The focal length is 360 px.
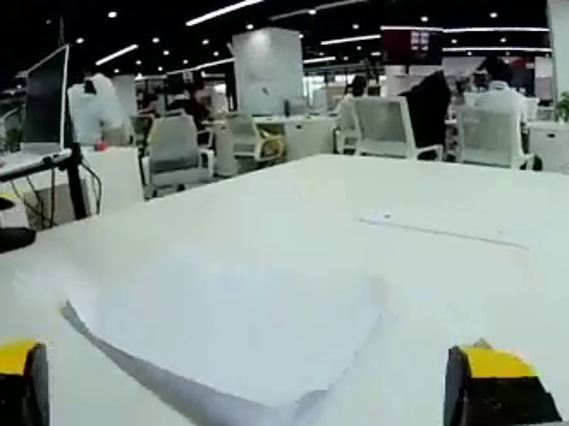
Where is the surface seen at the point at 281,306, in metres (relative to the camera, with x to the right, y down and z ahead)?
(-0.002, 0.096, 0.363)

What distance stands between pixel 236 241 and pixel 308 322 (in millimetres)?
240

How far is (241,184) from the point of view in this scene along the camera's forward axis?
3.026 ft

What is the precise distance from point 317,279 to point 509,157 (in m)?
2.263

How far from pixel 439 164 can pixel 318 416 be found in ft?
3.158

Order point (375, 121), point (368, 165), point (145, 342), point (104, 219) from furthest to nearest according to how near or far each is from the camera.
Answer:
1. point (375, 121)
2. point (368, 165)
3. point (104, 219)
4. point (145, 342)

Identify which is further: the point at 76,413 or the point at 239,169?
the point at 239,169

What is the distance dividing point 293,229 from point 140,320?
1.002 feet

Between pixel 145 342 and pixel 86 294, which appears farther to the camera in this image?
pixel 86 294

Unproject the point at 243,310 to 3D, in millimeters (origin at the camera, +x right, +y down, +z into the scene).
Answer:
(-41, 100, 360)

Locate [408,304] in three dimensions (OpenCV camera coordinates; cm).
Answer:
(12.7, 9.4, 34.6)

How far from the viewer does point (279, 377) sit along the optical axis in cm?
26.0

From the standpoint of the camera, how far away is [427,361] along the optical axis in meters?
0.261

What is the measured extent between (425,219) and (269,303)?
13.52 inches

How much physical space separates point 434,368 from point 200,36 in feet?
18.911

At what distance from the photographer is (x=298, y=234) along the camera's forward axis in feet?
1.851

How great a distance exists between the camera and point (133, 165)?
2175 millimetres

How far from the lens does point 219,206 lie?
0.738 metres

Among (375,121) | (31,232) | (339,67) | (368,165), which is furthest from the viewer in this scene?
(339,67)

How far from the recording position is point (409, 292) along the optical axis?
0.367 meters

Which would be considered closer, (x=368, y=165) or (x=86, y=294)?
(x=86, y=294)

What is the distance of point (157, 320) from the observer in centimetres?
33.9

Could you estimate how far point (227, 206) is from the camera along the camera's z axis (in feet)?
2.412
